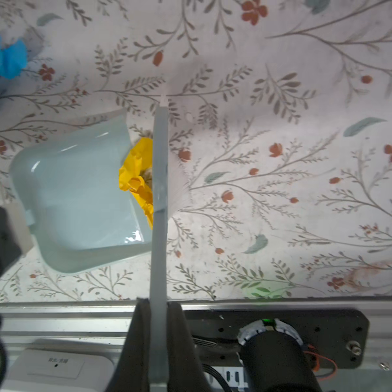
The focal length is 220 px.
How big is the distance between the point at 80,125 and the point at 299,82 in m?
0.194

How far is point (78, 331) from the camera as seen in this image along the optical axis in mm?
269

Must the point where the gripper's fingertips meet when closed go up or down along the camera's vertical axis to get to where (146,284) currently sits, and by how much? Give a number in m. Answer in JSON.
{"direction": "down", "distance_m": 0.048}

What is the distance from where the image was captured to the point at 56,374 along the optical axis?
246 mm

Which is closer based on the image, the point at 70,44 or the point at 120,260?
the point at 70,44

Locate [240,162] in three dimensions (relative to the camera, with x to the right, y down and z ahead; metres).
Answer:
(0.038, -0.029, 0.212)

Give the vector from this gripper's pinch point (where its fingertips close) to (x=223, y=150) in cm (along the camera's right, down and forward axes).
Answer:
(4.1, -8.8, 11.4)

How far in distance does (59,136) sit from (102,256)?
0.123 metres

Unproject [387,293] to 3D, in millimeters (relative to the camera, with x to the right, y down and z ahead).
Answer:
(191, 93, 263)

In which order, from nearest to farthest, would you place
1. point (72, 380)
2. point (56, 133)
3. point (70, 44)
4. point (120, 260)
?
point (70, 44), point (56, 133), point (120, 260), point (72, 380)

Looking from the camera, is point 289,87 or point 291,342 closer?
point 289,87

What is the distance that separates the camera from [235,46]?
0.182 meters

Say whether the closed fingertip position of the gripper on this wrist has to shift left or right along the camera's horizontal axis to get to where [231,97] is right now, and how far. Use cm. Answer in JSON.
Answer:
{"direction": "right", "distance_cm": 4.6}

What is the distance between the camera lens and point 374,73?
196 mm

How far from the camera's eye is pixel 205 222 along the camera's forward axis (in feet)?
0.752

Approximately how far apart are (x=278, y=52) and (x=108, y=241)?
0.747 feet

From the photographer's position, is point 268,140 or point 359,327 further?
point 359,327

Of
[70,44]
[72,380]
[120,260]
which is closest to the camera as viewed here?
[70,44]

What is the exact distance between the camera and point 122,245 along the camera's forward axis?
0.232 meters

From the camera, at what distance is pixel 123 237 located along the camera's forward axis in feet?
0.754

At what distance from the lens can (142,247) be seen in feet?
0.756

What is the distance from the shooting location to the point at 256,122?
20.2cm

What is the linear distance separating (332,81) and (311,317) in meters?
0.221

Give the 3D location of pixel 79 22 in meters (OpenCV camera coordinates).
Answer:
(-0.098, -0.137, 0.167)

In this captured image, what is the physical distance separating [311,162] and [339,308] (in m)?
0.156

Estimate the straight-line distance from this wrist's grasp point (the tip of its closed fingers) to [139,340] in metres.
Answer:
0.025

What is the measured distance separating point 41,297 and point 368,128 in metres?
0.383
